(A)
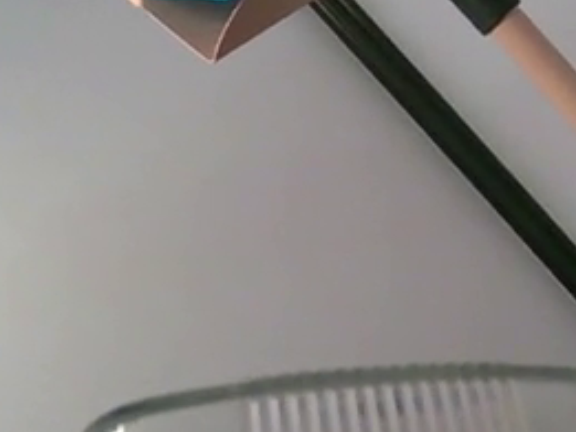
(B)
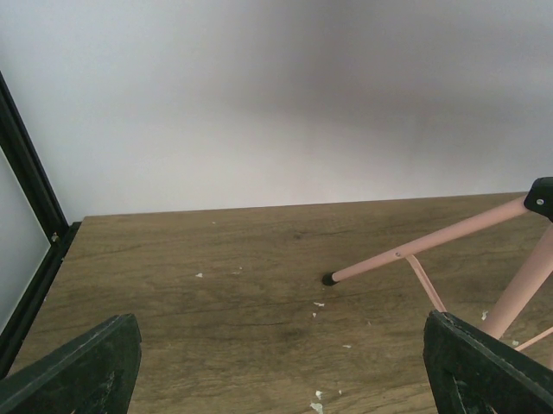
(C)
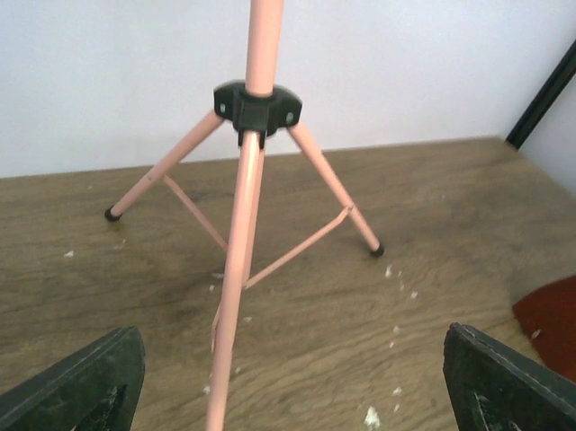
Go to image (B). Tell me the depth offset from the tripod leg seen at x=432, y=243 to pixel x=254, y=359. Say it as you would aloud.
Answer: Seven centimetres.
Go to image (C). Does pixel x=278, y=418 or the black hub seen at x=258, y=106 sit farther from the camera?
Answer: Pixel x=278, y=418.
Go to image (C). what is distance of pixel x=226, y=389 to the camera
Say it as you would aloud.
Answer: Twenty-six centimetres.
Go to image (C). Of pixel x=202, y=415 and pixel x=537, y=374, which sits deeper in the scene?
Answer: Pixel x=202, y=415.
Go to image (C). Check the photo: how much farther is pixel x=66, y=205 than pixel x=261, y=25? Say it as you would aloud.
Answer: Twenty-eight centimetres.
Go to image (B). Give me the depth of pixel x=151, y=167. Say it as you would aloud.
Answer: Fifty-eight centimetres.
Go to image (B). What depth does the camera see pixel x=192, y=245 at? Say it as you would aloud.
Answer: Fifty-seven centimetres.
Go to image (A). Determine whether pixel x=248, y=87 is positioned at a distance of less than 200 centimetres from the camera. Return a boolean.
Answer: True
